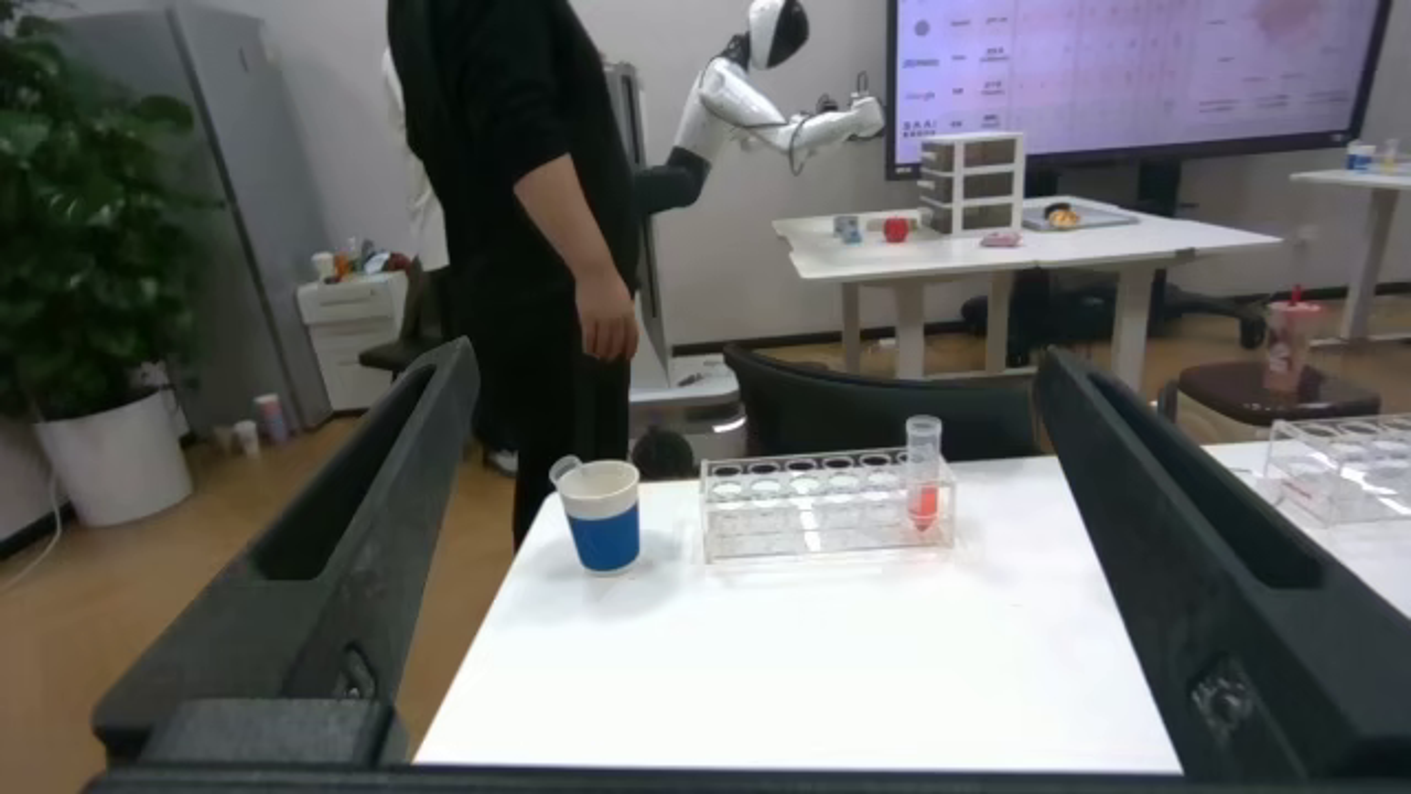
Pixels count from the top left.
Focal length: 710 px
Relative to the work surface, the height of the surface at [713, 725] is 0.0 centimeters.
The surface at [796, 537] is 1.7 centimeters above the work surface.
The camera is 39.1 centimeters above the work surface.
